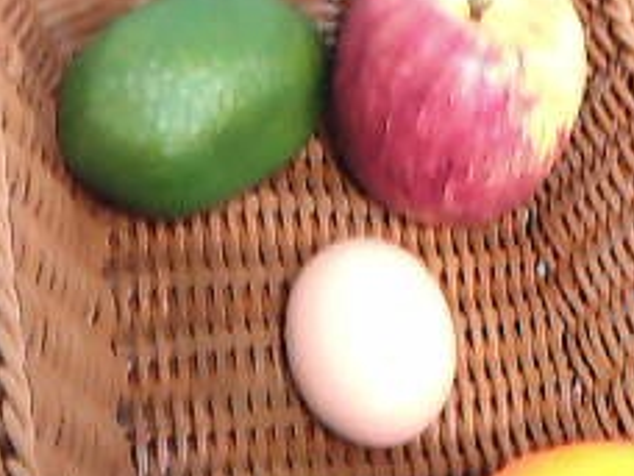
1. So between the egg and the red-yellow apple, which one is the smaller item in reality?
the egg
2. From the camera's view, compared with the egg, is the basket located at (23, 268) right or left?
left
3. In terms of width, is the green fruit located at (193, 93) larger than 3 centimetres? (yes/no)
yes
